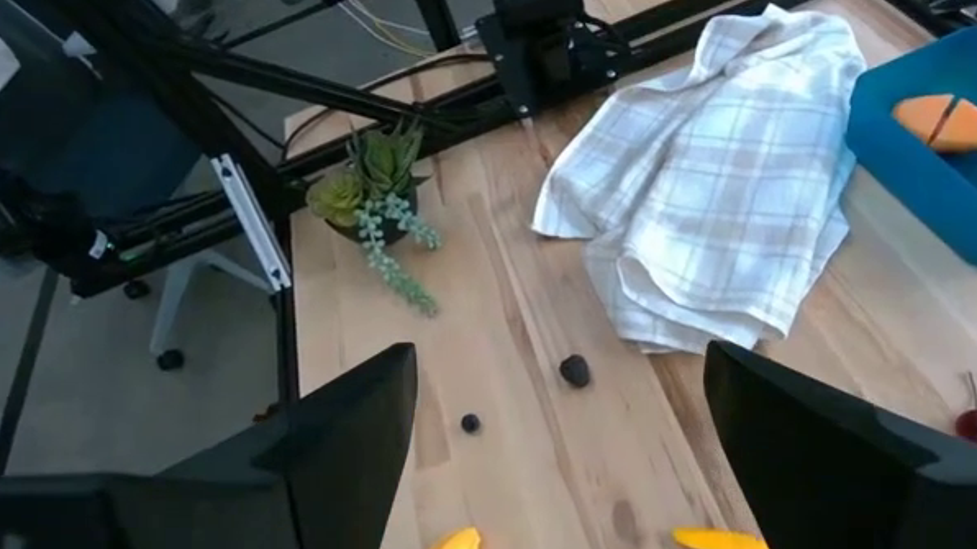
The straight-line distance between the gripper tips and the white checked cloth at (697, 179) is 431mm.
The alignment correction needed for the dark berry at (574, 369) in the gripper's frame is 36mm to the right and 172mm down.
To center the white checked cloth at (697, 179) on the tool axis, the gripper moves 157mm to the right and 38mm down.
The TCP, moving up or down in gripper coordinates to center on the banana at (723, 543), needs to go 240mm down.
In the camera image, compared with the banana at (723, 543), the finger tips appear higher.
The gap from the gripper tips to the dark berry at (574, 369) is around 334mm.
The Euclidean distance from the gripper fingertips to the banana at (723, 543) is 322mm.
